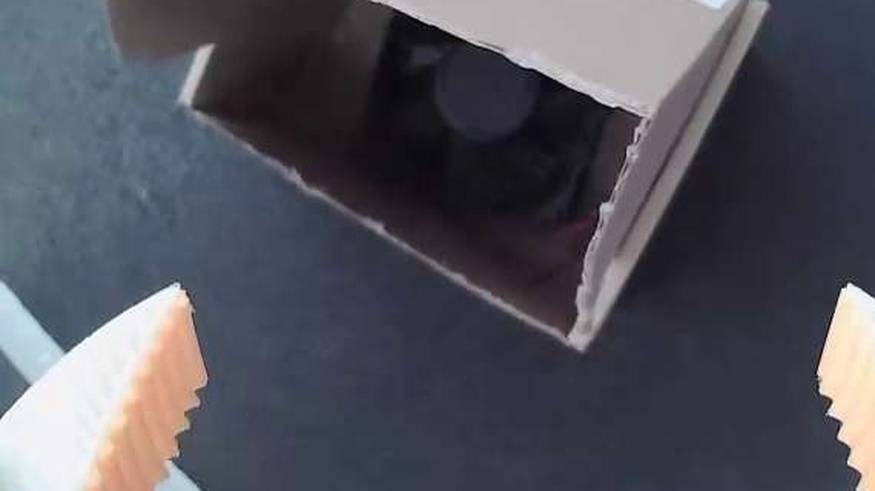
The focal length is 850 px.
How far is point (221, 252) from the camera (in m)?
0.401
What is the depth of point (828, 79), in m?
0.332
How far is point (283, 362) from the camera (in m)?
0.395
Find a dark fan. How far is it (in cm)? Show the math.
Pixel: (496, 138)
Edges: (374, 89), (584, 177)
Apparent size = sqrt((584 - 374)**2 + (177 - 89)**2) = 228 px
Physical size ~ 9.5 cm
Distance from the camera = focal length * physical size / apparent size = 850 * 9.5 / 228 = 35.4 cm
